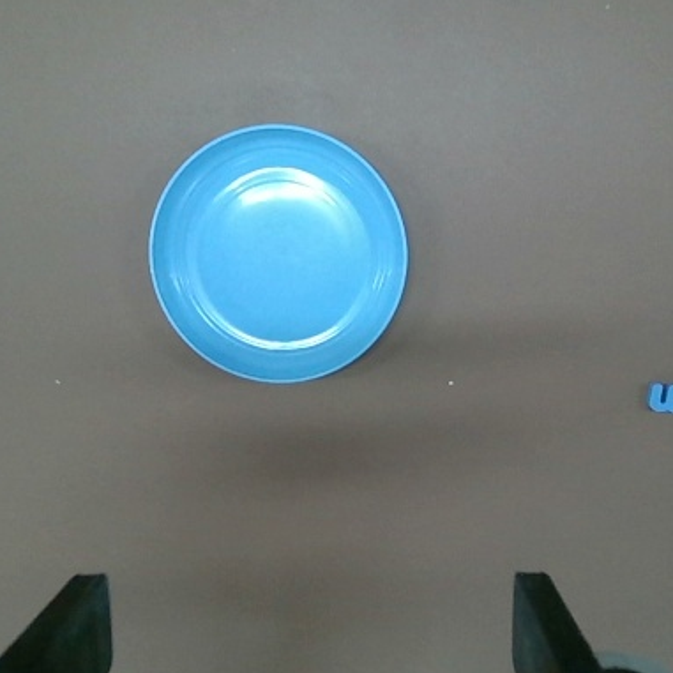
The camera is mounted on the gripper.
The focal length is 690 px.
the round mid-blue plate located at (278, 237) span across - 20 cm
the round mid-blue plate located at (278, 237) z-depth - 54 cm
